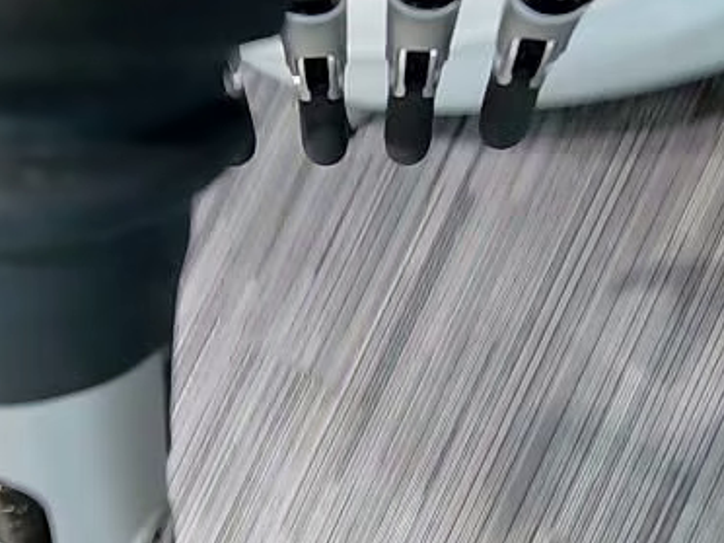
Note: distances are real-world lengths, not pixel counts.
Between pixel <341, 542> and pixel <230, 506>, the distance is 18.2 centimeters.
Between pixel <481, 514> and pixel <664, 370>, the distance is 22.5 centimeters.
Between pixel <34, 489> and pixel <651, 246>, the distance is 66.1 centimeters.
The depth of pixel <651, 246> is 64.0 centimeters.
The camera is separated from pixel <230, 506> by 81.0 centimeters.
